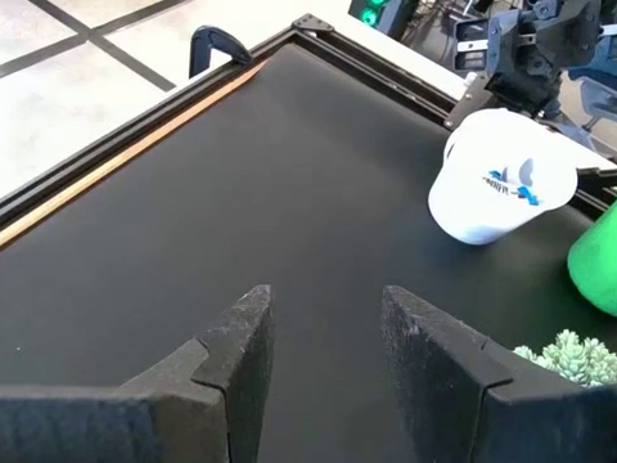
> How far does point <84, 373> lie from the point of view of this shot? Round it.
About 35 cm.
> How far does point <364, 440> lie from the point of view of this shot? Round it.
About 38 cm.
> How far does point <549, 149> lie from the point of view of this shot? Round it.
About 52 cm.
